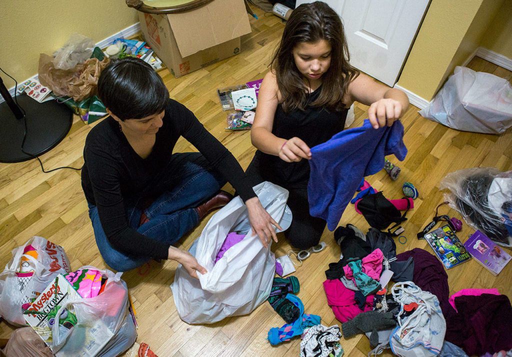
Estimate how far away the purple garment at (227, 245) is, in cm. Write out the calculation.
Edge pixels: (215, 260), (245, 234)
Physical span ~ 15.5 cm
Apparent span = sqrt((245 - 215)**2 + (260 - 234)**2) = 40 px
Focal length ~ 360 px
Depth = focal length * physical span / apparent span = 360 * 15.5 / 40 = 139.5 cm
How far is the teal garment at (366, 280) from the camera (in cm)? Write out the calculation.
Edge pixels: (348, 261), (375, 292)
Physical span ~ 15.8 cm
Apparent span = sqrt((375 - 348)**2 + (292 - 261)**2) = 41 px
Depth = focal length * physical span / apparent span = 360 * 15.8 / 41 = 138.7 cm
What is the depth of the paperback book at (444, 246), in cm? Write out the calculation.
Edge pixels: (436, 229), (459, 264)
Physical span ~ 18.3 cm
Apparent span = sqrt((459 - 436)**2 + (264 - 229)**2) = 42 px
Depth = focal length * physical span / apparent span = 360 * 18.3 / 42 = 156.9 cm
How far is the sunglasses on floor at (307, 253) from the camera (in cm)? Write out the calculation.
Edge pixels: (288, 257), (326, 247)
Physical span ~ 16.7 cm
Apparent span = sqrt((326 - 288)**2 + (257 - 247)**2) = 39 px
Depth = focal length * physical span / apparent span = 360 * 16.7 / 39 = 154.2 cm
